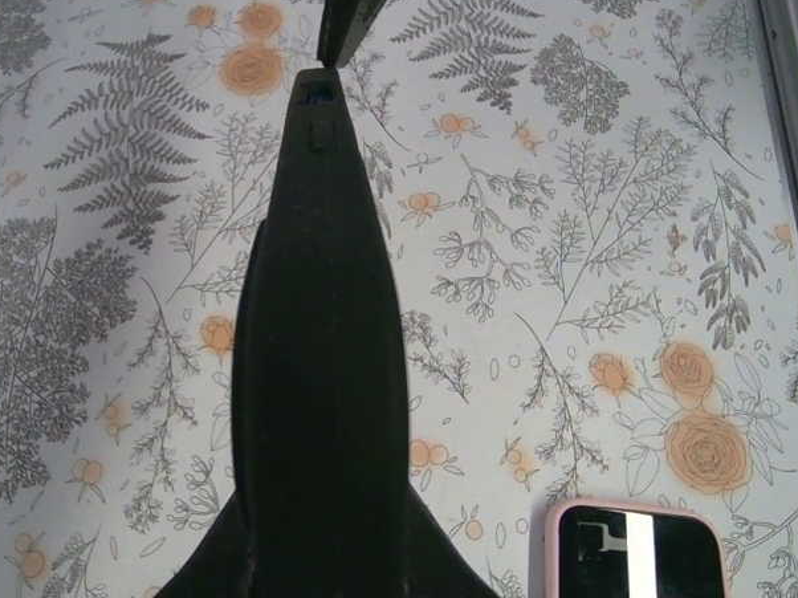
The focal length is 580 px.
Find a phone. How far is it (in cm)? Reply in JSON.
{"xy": [628, 550], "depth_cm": 25.3}
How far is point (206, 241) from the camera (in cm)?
32.5
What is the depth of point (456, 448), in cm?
28.2
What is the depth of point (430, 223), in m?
0.325
